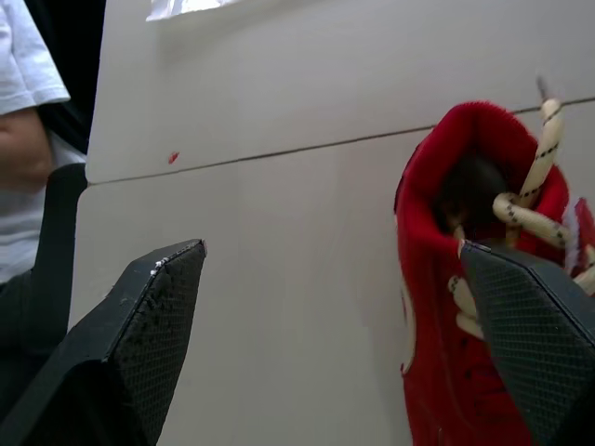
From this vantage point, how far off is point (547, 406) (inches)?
2.6 in
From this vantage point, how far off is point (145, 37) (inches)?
11.4 in
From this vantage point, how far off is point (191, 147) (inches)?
9.8 in
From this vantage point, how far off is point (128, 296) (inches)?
2.6 in
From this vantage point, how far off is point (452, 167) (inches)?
5.6 in
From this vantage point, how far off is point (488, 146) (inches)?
5.3 in
